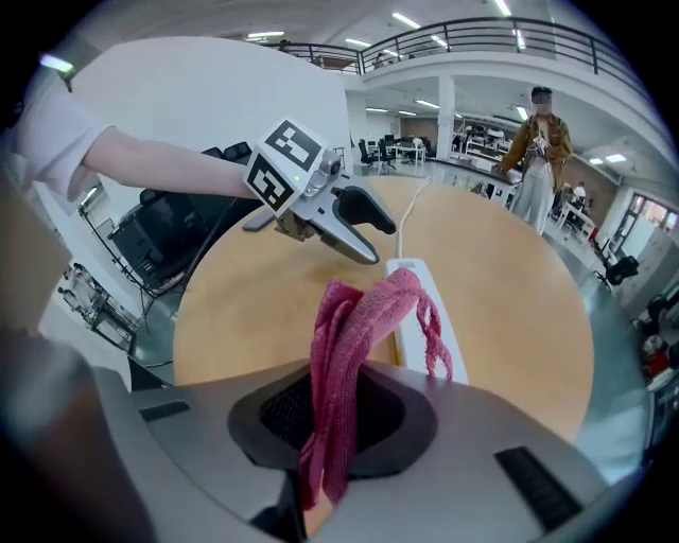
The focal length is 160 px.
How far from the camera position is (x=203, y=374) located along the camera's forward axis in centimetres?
17.2

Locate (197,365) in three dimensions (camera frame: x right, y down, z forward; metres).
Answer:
(-0.215, 0.137, 0.182)

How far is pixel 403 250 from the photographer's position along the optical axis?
12.31 inches

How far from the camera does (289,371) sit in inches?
3.23

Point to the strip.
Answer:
(425,325)

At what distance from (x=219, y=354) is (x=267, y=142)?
0.913ft

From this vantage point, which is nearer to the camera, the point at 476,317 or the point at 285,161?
the point at 285,161

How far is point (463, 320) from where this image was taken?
197mm

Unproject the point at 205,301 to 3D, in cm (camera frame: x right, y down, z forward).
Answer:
(-26.8, 5.1, 27.1)

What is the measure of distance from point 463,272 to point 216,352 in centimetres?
44.0

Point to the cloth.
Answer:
(354,338)

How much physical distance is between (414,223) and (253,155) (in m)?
0.382

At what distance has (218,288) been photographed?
291mm

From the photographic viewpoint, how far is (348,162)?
2.499 metres

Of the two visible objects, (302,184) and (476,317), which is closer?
(302,184)

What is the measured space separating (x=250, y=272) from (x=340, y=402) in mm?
309

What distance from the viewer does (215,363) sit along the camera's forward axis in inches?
7.31

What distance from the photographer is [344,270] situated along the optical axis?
28.7 cm
